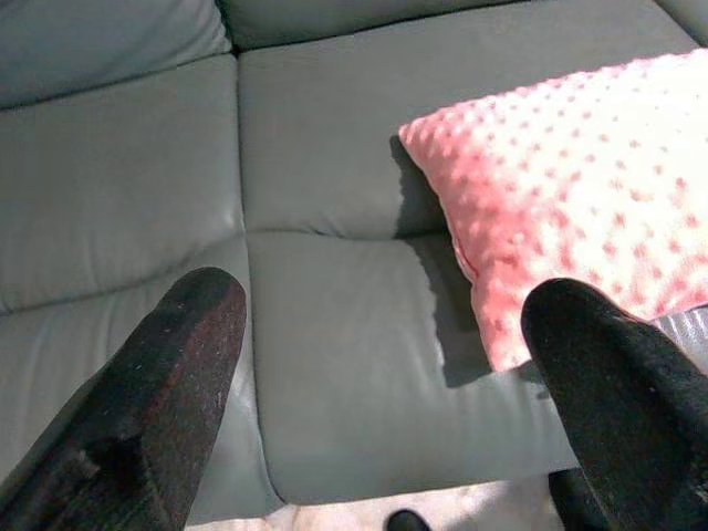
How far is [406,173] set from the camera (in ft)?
1.400

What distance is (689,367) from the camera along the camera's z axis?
0.214ft

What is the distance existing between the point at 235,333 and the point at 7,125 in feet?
1.908

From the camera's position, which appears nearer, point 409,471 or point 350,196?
point 409,471

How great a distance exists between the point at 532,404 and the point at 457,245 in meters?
0.133

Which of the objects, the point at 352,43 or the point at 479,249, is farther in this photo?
the point at 352,43

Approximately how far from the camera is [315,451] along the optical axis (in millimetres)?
346

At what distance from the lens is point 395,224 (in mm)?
421

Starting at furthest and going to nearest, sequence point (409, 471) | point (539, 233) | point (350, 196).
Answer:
point (350, 196), point (409, 471), point (539, 233)

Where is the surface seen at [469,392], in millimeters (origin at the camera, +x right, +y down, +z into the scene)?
(83, 97, 342)

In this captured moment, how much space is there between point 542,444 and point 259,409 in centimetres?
22.1

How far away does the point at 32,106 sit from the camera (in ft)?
1.702

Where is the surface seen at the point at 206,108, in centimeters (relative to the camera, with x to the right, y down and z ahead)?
(-17.3, -17.5, 50.5)

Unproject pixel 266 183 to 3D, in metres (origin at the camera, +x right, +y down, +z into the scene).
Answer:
(-0.095, -0.082, 0.455)

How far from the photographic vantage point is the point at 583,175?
30.7 cm

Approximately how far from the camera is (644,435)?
64 mm

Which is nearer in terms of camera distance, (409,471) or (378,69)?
(409,471)

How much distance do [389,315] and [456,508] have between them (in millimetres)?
467

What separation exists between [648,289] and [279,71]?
0.443 metres

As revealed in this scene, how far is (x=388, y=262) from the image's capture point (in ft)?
1.303

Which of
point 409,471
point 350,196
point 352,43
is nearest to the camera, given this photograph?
point 409,471

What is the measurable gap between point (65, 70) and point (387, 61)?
36.2 cm

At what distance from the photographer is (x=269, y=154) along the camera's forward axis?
0.470m
